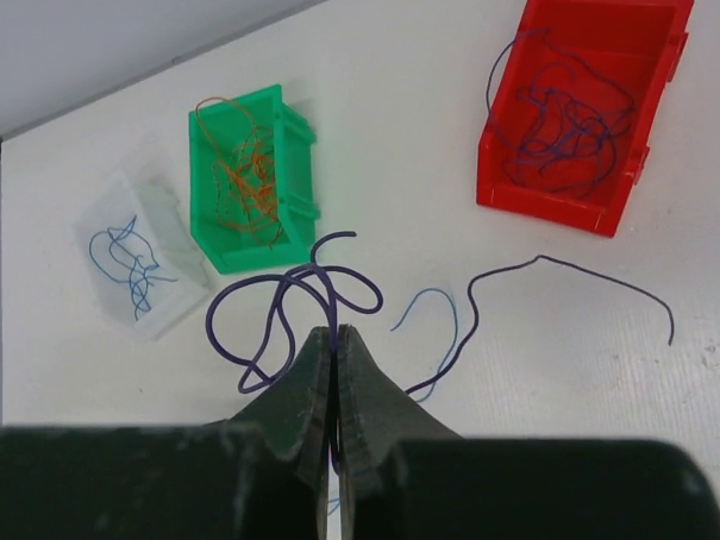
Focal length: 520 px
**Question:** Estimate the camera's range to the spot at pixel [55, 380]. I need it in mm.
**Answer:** That's 717 mm.

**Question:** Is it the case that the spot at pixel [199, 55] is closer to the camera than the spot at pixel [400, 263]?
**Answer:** no

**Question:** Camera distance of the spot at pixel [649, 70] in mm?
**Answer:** I'd estimate 453 mm.

